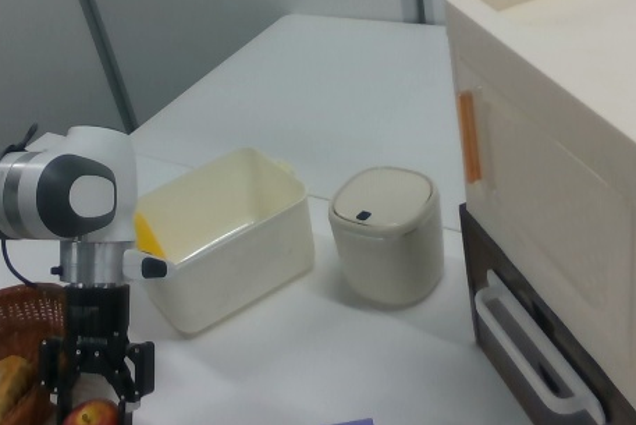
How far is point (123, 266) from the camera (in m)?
0.961
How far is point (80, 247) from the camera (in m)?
0.947
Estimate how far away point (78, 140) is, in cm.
93.4
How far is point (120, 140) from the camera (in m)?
0.968
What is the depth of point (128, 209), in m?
0.977
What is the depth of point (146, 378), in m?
0.969
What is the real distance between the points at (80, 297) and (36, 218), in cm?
13.2
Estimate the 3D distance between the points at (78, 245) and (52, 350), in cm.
14.4
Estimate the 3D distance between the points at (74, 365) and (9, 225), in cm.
19.7
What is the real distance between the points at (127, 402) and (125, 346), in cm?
6.3
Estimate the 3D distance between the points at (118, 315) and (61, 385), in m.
0.113
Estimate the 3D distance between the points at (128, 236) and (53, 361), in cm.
18.2
